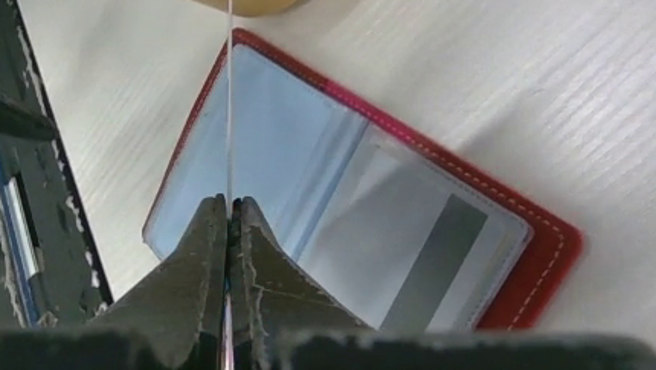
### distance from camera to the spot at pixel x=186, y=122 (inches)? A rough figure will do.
11 inches.

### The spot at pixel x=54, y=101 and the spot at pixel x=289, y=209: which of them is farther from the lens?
The spot at pixel x=54, y=101.

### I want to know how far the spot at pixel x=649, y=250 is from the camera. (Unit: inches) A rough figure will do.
7 inches.

